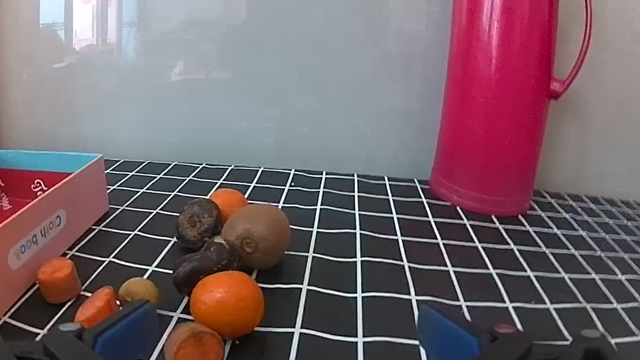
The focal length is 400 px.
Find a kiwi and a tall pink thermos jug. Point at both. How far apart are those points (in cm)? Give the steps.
Kiwi: pixel (255, 230), depth ≈ 27.5 cm
Tall pink thermos jug: pixel (500, 84), depth ≈ 36.3 cm
Gap in the image plane ≈ 28.4 cm
Depth gap = 36.3 - 27.5 = 8.8 cm
Straight-line distance = √(gap in the image plane² + depth gap²) = √(28.4² + 8.8²) = 29.7 cm
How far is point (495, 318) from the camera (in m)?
0.247
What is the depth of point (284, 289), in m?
0.275
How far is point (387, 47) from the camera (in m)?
0.463
